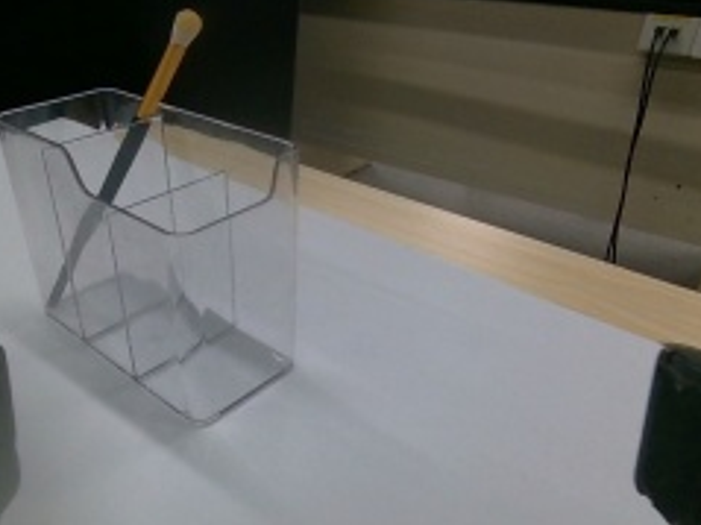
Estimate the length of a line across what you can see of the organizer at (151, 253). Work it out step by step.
Real span ≈ 16.1 cm
Edges: (93, 91), (260, 391)
Span in pixels = √((260 - 93)² + (391 - 91)²) = 343 px
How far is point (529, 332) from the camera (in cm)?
30.5
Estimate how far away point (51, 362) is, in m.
0.29
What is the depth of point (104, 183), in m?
0.28
